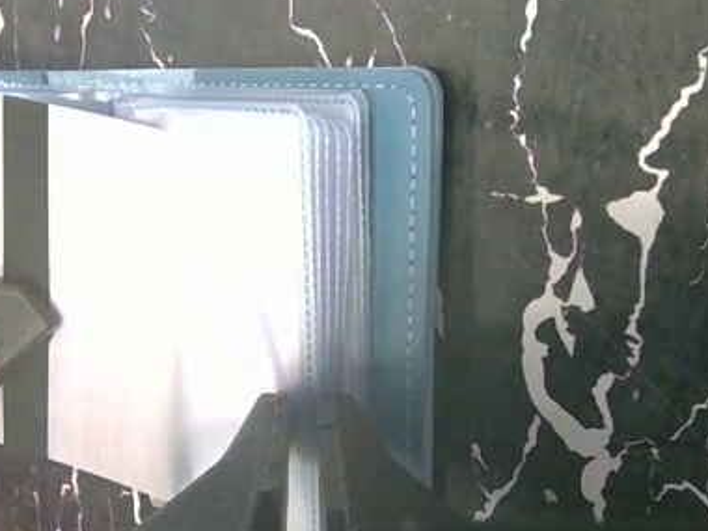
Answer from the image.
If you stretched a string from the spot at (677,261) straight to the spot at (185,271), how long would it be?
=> ~88 mm
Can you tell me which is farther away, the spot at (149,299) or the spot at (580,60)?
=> the spot at (149,299)
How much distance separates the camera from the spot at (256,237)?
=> ~146 mm
